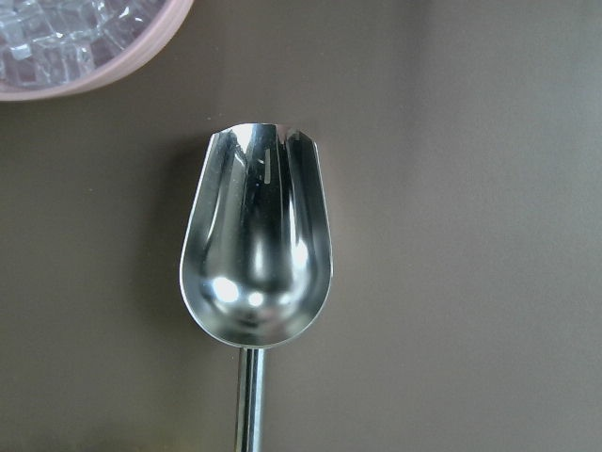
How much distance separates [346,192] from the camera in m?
0.311

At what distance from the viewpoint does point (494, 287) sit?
0.319 m

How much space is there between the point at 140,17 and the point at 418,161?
0.196 metres

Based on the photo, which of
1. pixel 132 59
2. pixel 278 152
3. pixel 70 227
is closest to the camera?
pixel 132 59

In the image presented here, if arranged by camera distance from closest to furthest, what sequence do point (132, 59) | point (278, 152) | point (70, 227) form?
1. point (132, 59)
2. point (278, 152)
3. point (70, 227)

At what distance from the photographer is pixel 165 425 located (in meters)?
0.336

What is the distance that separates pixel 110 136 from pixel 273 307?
167 millimetres

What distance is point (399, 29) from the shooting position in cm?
29.6

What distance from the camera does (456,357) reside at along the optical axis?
1.069 ft

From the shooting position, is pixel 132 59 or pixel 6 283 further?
pixel 6 283

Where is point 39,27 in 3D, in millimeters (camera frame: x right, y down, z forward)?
(-143, -107, 235)

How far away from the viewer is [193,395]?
0.333 metres

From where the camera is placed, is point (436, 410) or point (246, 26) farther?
point (436, 410)

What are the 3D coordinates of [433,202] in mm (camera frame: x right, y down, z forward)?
(94, -15, 311)

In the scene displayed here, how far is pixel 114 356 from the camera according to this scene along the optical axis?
0.329 meters

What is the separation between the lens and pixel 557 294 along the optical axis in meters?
0.319

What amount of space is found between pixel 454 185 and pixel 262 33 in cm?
17.0

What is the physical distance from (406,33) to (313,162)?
11.1 cm

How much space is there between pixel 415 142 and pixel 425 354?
15.7cm

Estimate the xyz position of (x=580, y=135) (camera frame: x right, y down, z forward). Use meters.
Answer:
(0.195, -0.063, 0.303)

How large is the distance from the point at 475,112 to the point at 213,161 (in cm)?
18.3

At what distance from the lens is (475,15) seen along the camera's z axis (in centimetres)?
29.4
